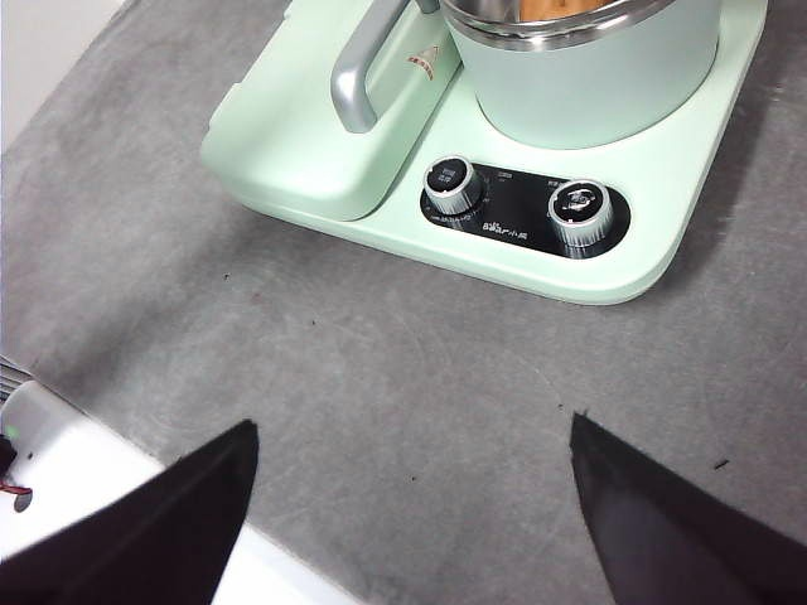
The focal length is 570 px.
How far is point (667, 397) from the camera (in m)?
0.323
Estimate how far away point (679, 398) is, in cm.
32.1
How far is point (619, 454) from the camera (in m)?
0.102
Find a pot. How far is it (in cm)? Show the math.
Pixel: (581, 81)
Edge pixels: (468, 74), (706, 74)
Apparent size = 706 - 468 = 238 px
Actual size ~ 13.9 cm
Depth = focal length * actual size / apparent size = 570 * 13.9 / 238 = 33.3 cm
